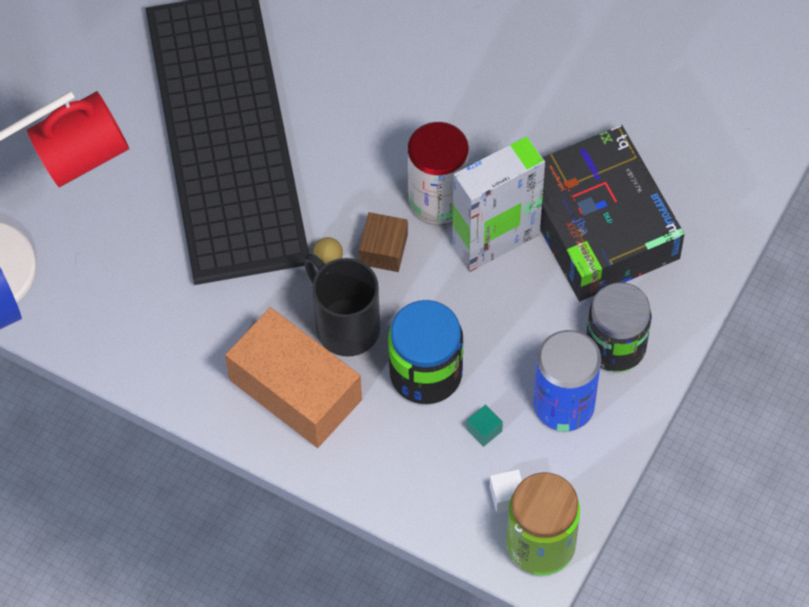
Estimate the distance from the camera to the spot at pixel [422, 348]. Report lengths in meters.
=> about 2.81 m
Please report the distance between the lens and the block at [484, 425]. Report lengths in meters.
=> about 2.86 m
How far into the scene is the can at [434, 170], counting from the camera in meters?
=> about 2.89 m
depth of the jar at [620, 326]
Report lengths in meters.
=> about 2.83 m
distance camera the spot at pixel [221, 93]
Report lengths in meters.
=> about 3.05 m
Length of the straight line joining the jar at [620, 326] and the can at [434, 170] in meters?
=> about 0.26 m
